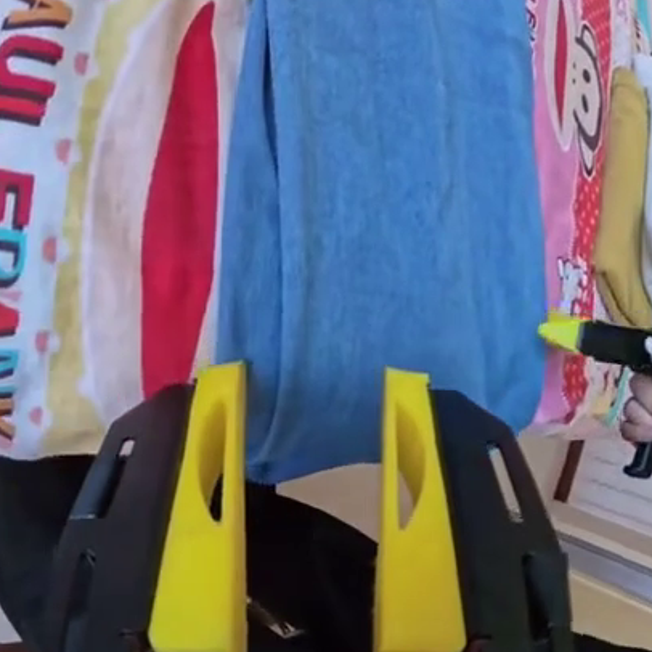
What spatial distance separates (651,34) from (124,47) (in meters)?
1.150

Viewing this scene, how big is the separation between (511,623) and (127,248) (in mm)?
169

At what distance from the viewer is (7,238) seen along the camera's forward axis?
5.29 inches

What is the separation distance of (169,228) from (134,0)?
9.8 cm

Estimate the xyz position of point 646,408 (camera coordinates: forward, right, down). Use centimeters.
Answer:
(31.1, 26.3, 6.0)

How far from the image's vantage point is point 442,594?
6.4 cm

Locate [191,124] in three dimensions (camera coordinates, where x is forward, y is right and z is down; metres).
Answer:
(0.175, -0.055, -0.085)

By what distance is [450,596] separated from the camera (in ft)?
0.209

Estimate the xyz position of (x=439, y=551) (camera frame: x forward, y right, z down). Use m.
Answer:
(0.071, 0.020, 0.039)

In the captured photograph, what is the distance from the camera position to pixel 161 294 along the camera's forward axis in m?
0.175

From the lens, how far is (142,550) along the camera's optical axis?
69 mm

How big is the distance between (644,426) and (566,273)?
0.638 feet

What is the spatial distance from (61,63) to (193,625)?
0.179 meters

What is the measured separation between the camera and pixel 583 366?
523 millimetres

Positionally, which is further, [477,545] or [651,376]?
[651,376]

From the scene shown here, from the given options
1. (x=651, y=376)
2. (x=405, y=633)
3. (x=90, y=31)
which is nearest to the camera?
(x=405, y=633)

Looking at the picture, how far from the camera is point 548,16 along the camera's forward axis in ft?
1.345

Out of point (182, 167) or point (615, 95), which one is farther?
point (615, 95)

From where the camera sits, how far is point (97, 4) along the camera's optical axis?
0.453ft

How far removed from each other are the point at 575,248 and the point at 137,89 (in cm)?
47.7

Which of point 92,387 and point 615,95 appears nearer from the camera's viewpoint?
point 92,387

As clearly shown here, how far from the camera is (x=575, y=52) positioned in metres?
0.458

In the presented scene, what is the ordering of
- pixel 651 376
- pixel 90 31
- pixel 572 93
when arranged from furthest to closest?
pixel 572 93, pixel 651 376, pixel 90 31
